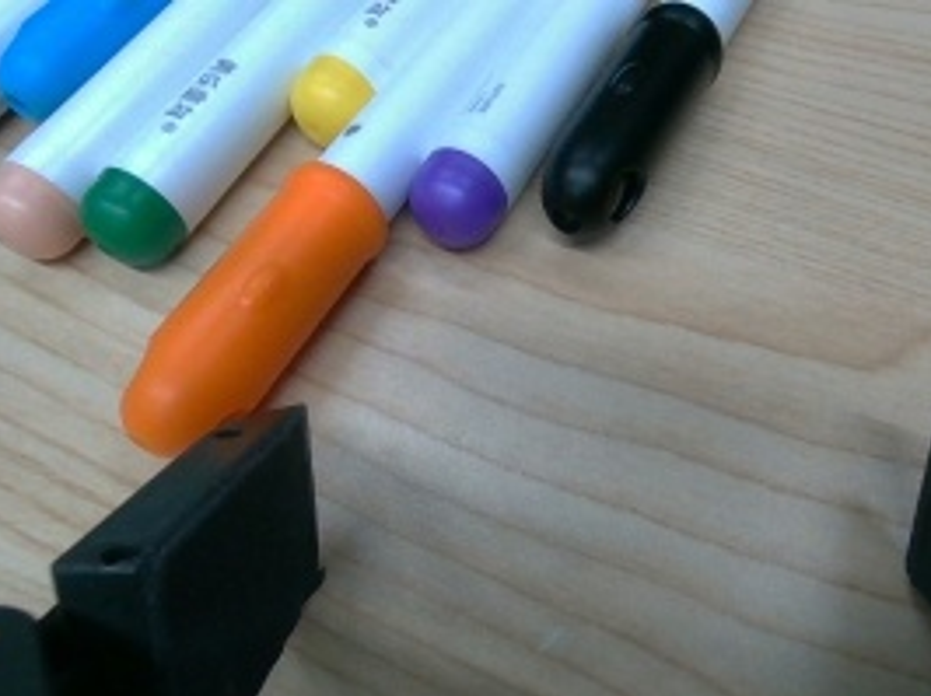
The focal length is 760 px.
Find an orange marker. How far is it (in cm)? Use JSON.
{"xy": [225, 341], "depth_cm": 10.3}
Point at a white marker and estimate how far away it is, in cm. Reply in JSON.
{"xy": [491, 145], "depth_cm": 12.0}
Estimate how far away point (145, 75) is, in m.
0.125
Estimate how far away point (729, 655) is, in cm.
9.7
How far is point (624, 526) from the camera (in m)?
0.105
